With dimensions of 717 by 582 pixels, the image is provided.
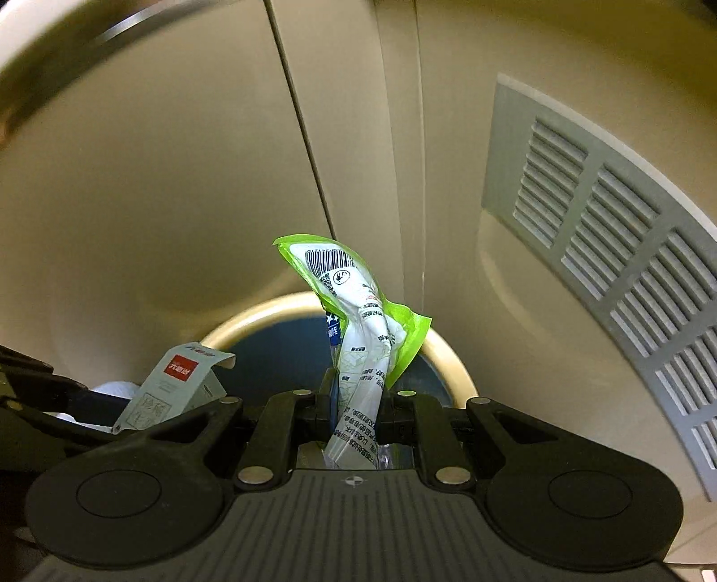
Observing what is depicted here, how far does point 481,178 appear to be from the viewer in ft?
0.597

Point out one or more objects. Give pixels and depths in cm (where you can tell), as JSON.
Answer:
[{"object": "grey vent grille", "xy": [628, 268], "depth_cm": 11.0}, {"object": "box", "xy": [179, 381]}]

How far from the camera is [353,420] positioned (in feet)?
0.315

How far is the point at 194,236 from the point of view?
243 mm

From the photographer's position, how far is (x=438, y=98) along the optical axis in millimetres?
173

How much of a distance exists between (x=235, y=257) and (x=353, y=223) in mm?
115

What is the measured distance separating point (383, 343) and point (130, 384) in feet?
1.068

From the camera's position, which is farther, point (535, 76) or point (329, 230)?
point (329, 230)

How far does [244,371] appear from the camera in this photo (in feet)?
1.129

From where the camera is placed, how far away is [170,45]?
0.131 meters

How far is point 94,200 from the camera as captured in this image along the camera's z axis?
0.567 feet

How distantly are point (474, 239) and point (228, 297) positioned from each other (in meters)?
0.227

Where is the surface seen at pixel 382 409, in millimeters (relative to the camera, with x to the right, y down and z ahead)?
(8, 35, 101)

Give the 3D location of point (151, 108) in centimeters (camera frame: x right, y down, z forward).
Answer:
(-12.7, -11.8, 15.5)

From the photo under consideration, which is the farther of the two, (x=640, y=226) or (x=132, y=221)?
(x=132, y=221)

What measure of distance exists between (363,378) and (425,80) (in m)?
0.178

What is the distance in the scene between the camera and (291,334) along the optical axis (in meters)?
0.345

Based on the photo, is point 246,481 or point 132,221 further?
point 132,221
